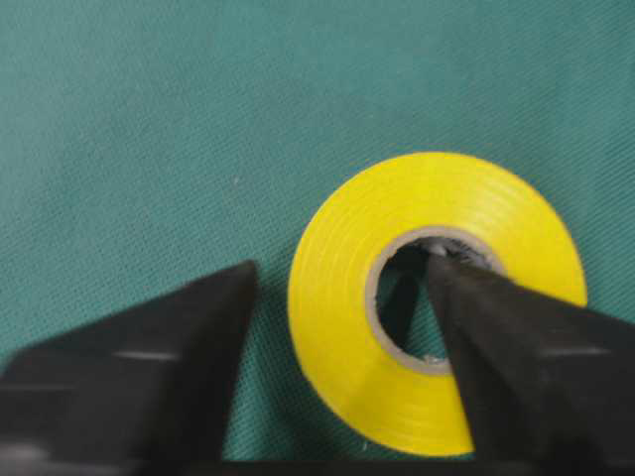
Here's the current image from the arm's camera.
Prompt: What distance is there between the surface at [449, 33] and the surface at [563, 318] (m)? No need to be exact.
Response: Just about 0.11 m.

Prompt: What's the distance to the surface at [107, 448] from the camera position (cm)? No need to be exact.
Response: It's 8 cm away.

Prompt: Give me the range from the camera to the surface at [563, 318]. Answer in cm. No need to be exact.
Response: The surface at [563, 318] sits about 10 cm away.

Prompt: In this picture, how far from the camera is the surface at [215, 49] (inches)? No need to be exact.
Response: The depth is 7 in.

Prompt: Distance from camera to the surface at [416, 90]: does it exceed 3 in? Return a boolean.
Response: true

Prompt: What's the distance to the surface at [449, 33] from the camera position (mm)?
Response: 184 mm, roughly.

